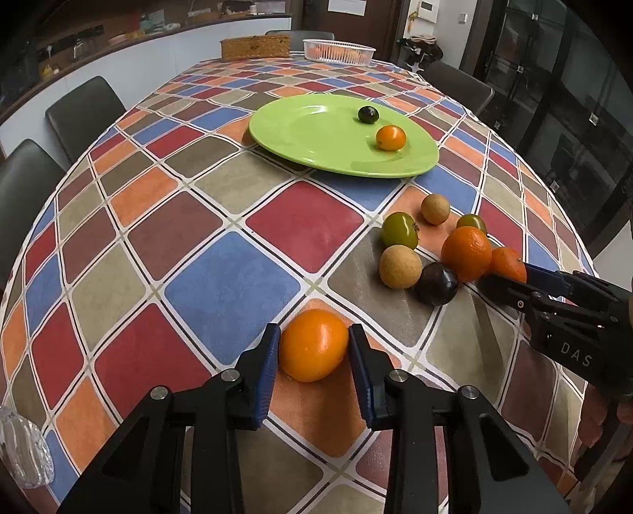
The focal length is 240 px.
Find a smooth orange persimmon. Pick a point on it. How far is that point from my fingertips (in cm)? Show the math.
Where the fingertips would meet: pixel (313, 332), depth: about 13.1 cm
Smooth orange persimmon: pixel (314, 344), depth: about 10.3 cm
Ahead = object depth - fingertip depth = 10.3 - 13.1 = -2.8 cm
Right of the fingertips: about 0.0 cm
Down from the fingertips: about -0.2 cm
Straight-line distance = sqrt(ahead^2 + right^2 + down^2) = sqrt((-2.8)^2 + 0.0^2 + (-0.2)^2) = 2.8 cm
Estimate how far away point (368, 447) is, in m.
0.10
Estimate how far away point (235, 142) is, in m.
0.24
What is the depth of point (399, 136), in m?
0.22
